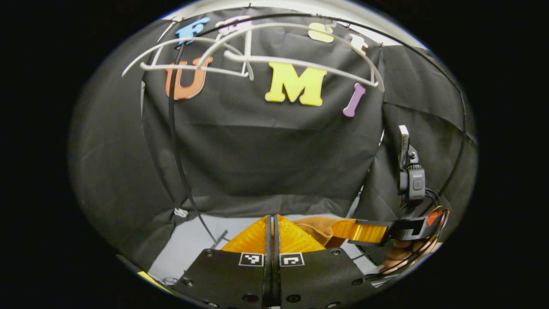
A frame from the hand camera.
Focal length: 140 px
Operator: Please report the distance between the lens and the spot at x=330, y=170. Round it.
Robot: It's roughly 87 cm from the lens.
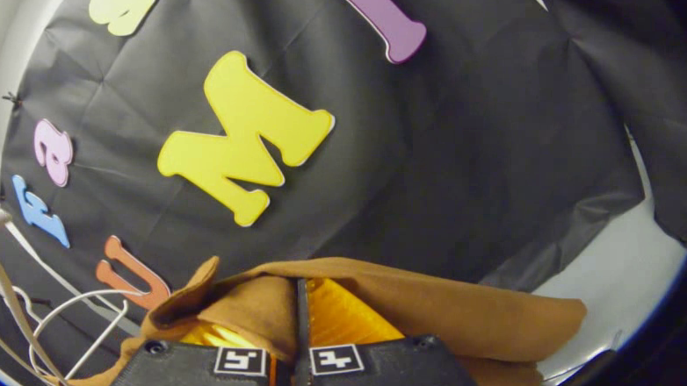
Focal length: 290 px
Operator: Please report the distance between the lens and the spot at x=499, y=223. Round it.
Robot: It's roughly 71 cm from the lens.
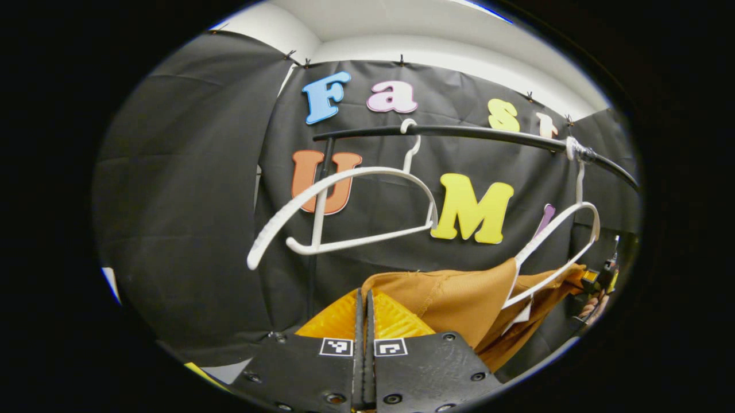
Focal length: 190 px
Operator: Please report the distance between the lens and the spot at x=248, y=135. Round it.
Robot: It's roughly 57 cm from the lens.
